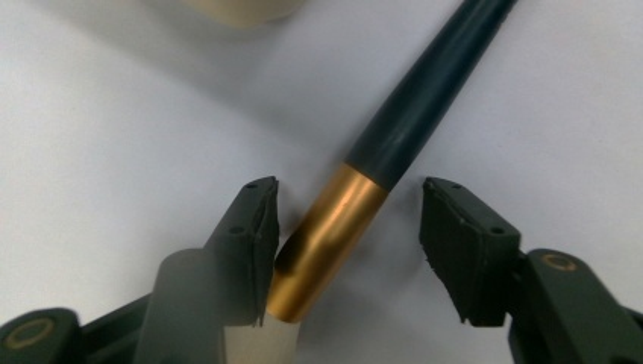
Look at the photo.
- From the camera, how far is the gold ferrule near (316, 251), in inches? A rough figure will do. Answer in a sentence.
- The gold ferrule near (316, 251) lies at roughly 4 in from the camera.
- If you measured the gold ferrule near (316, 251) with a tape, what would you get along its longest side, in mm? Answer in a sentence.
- At full length, the gold ferrule near (316, 251) measures close to 46 mm.
